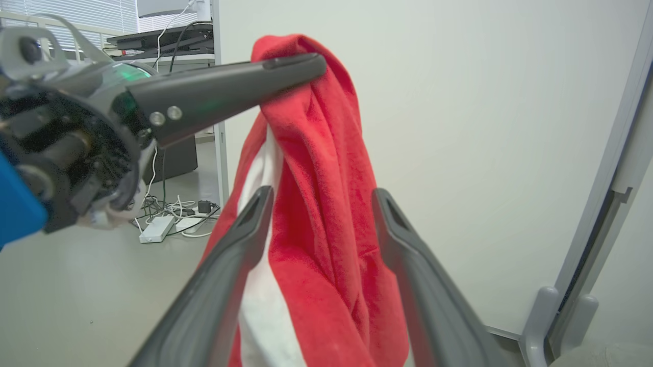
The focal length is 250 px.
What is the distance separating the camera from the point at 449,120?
55.8 centimetres

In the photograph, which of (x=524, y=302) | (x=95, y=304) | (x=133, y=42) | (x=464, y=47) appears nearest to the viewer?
(x=464, y=47)

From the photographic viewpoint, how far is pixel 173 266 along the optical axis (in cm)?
94.9

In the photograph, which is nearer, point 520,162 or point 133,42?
point 520,162

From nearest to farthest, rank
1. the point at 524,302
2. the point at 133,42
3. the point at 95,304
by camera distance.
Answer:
1. the point at 524,302
2. the point at 95,304
3. the point at 133,42

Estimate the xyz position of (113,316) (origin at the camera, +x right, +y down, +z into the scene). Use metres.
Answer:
(-0.636, 0.405, 0.722)

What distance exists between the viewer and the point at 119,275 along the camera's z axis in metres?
0.892

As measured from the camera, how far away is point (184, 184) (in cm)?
181.0

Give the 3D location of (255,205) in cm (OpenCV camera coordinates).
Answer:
(-2.6, 0.9, 9.4)

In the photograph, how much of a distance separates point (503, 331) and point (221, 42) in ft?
3.723

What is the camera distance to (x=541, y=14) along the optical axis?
0.446 meters

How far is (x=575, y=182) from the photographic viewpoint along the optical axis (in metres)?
0.492

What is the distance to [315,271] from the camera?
0.112 metres

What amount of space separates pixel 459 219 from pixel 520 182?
0.152 meters

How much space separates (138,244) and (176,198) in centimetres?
52.4

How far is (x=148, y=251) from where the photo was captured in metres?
1.034

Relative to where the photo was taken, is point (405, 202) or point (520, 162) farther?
point (405, 202)

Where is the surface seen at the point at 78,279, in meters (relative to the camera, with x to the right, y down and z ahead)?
(-0.891, 0.354, 0.862)

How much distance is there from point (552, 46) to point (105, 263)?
1505 millimetres

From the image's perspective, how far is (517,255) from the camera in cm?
57.5

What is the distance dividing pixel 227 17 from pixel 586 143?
3.046 feet

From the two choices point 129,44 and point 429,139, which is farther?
point 129,44

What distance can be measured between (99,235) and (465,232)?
1.503 meters
